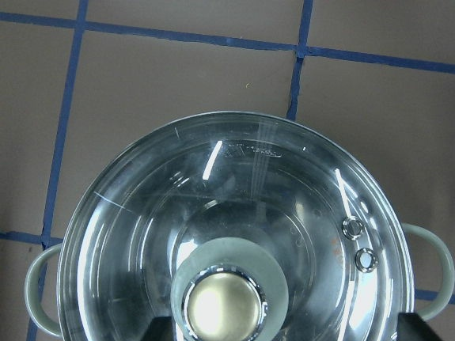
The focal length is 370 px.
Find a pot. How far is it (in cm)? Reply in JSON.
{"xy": [234, 225], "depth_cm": 34.0}
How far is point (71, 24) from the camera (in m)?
0.404
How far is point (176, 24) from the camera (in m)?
0.399
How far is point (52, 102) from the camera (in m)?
0.400
